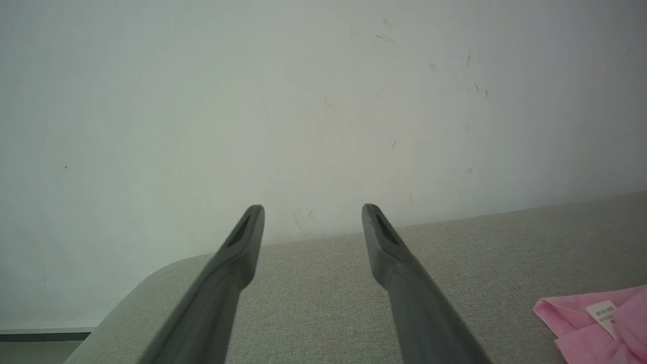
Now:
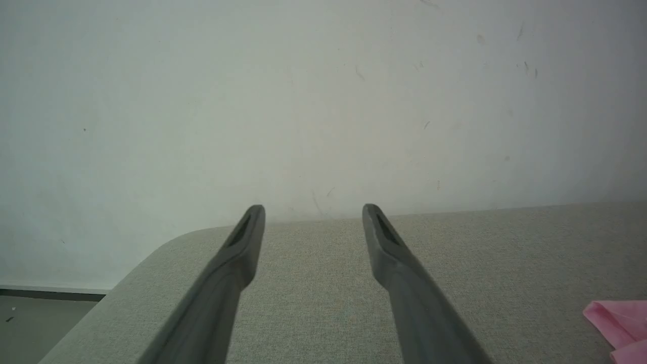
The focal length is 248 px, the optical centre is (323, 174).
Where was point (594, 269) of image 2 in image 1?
[544, 269]
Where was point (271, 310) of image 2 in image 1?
[253, 332]
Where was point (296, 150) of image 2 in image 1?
[276, 175]
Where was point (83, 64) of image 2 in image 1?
[64, 105]
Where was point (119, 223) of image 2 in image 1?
[103, 258]
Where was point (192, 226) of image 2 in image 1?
[177, 255]
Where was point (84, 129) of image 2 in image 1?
[65, 167]
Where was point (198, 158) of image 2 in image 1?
[180, 188]
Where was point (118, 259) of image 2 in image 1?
[102, 295]
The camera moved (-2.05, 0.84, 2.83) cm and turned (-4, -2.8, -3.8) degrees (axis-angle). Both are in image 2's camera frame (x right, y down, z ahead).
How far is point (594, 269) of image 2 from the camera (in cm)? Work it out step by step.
In image 1: (544, 269)
Lens distortion: too large to triangulate
Depth: about 23.4 cm
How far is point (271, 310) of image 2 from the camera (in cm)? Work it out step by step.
In image 1: (253, 332)
Lens distortion: small
With the camera's turn undone = (253, 332) rotated by (4, 2.8, 3.8) degrees = (259, 303)
Parallax in x = 259 - 271 = -12 px
Pixels from centre = 259 - 323 = -64 px
Depth = (focal length * move right - pixels from centre * move ahead) / parallax = (248 * (-2.05) - (-64) * 2.83) / (-12) = (-508.4 - (-181.12)) / (-12) = -327.28 / (-12) = 27.3 cm
